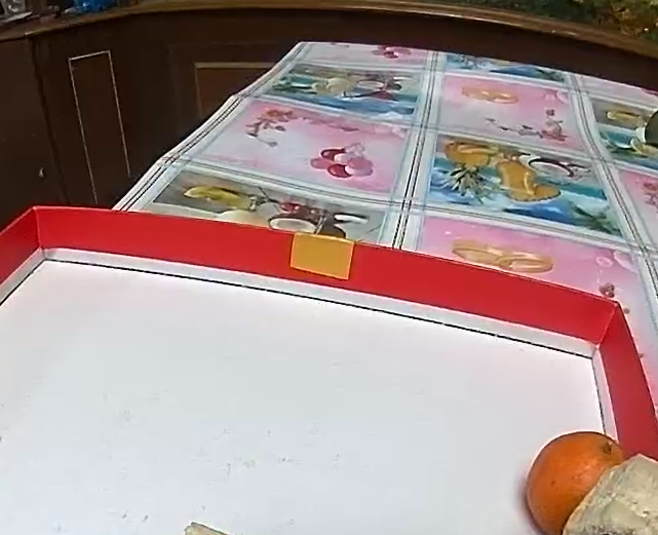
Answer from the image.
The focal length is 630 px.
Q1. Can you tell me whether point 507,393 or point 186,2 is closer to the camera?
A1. point 507,393

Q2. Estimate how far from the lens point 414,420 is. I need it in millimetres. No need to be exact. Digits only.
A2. 209

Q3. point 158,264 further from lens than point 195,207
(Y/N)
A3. N

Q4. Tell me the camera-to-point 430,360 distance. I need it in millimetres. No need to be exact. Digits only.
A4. 237

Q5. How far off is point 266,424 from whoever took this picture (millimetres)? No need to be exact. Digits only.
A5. 200

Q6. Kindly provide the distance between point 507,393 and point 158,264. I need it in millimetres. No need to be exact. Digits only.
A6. 155

